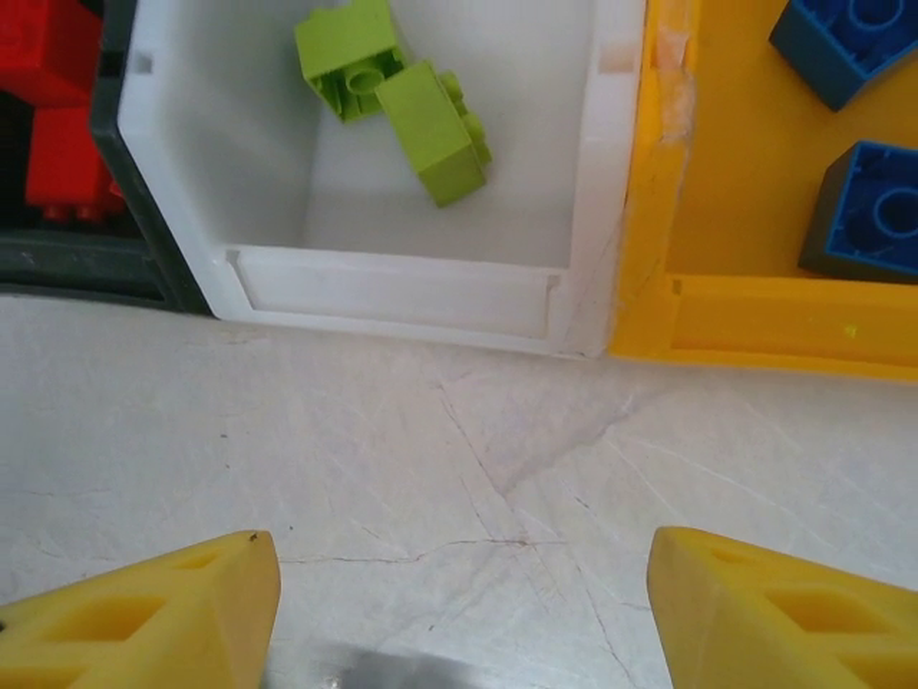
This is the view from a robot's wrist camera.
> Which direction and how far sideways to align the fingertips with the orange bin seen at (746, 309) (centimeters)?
right: 6.8
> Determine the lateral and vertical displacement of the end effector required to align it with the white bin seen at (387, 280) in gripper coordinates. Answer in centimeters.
left: 2.0, up: 2.0
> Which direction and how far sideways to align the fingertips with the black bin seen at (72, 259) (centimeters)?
left: 12.7
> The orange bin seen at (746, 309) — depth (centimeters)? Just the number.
13.3
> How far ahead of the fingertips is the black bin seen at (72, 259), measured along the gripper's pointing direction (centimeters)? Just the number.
10.9
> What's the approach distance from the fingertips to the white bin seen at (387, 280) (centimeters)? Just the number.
7.9
